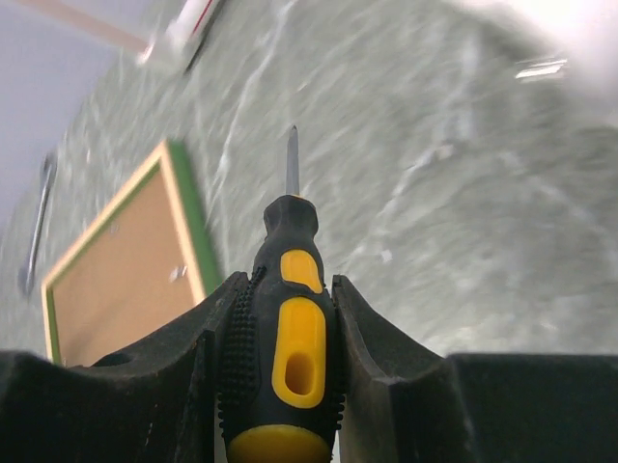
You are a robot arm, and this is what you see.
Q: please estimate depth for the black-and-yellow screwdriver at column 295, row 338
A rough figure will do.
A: 10cm
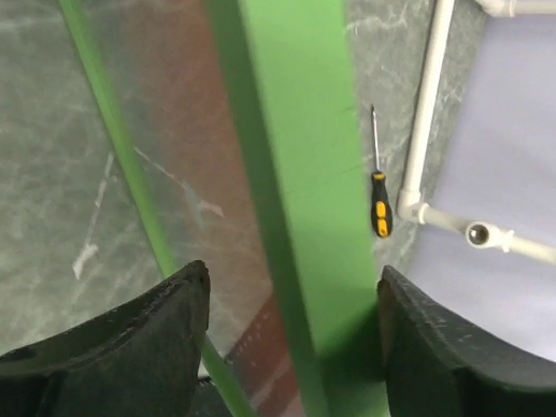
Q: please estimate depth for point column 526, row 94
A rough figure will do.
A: 80cm
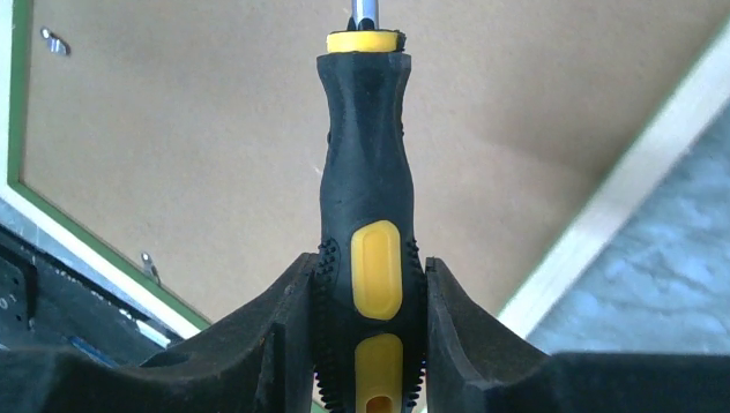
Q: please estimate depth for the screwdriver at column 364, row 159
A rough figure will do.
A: 11cm
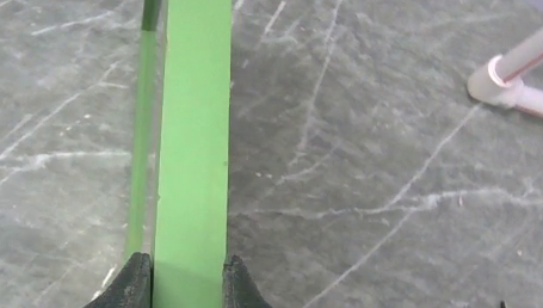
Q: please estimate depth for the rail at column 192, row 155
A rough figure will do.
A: 15cm
